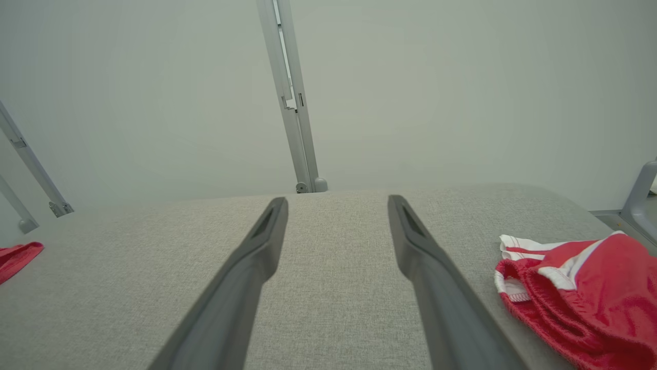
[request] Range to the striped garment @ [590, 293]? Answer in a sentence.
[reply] Its depth is about 19.2 centimeters.
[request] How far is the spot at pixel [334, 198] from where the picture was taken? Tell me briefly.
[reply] Maybe 45.2 centimeters.
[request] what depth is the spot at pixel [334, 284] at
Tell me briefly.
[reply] Looks like 27.2 centimeters.
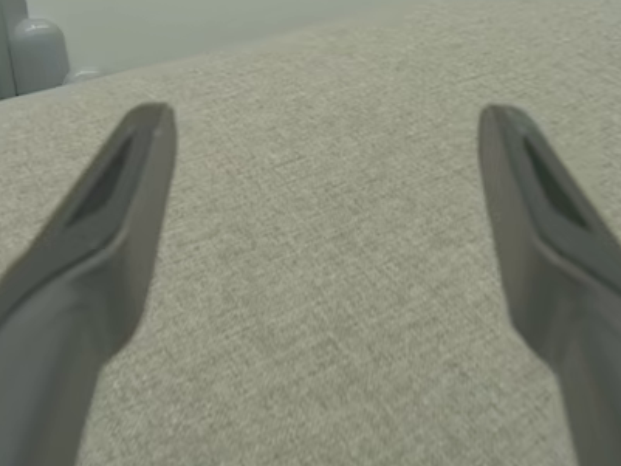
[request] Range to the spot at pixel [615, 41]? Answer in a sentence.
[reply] Its depth is about 31.1 centimeters.
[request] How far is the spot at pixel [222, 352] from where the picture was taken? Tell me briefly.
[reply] Maybe 17.7 centimeters.
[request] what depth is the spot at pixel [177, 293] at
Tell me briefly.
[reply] Looks like 19.0 centimeters.
